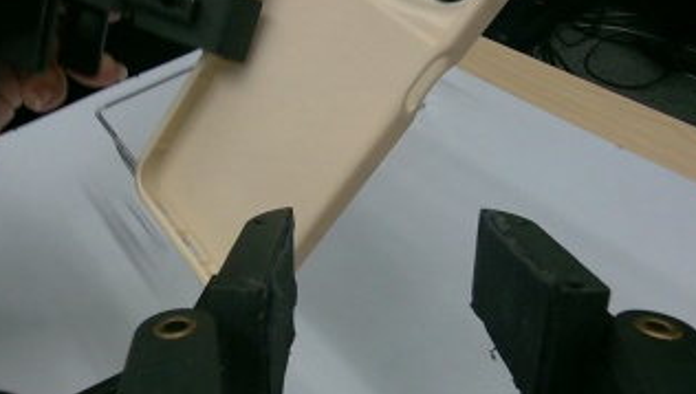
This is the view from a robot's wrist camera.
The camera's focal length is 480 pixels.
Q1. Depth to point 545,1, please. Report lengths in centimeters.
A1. About 165.7 cm

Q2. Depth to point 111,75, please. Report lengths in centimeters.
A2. About 20.3 cm

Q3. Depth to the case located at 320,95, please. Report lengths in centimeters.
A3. About 15.7 cm

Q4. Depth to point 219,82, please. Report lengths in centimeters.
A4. About 17.9 cm

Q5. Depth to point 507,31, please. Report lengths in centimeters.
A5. About 162.9 cm

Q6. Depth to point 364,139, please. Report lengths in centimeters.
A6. About 14.5 cm

